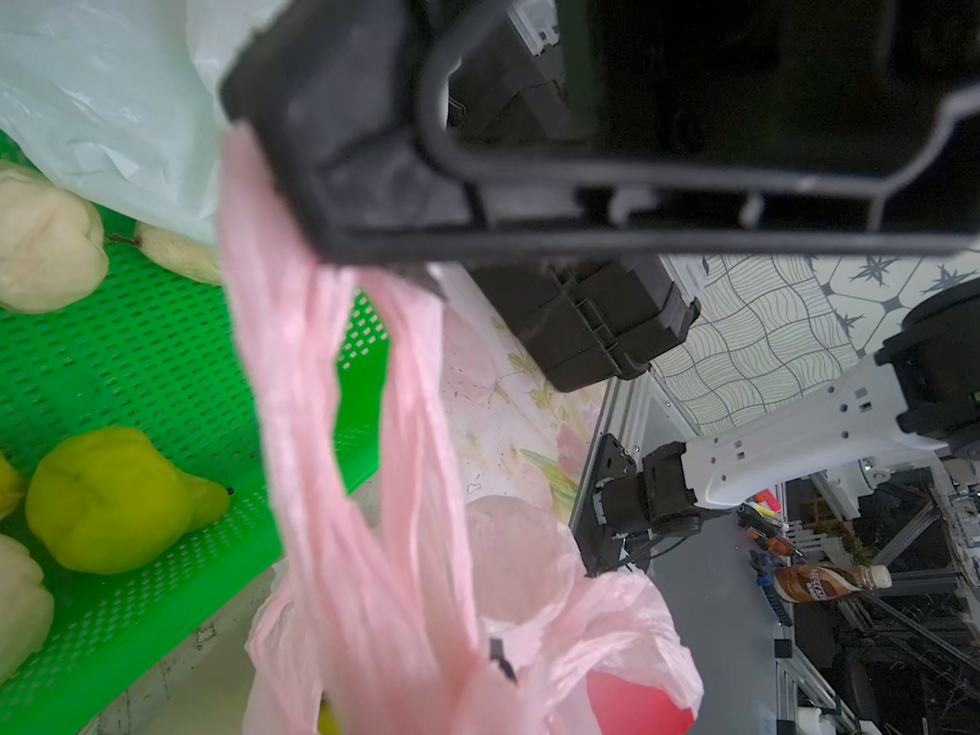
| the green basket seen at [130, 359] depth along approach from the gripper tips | 229 millimeters |
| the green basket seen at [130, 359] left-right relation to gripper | left |
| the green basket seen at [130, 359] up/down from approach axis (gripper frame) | 21 millimeters down |
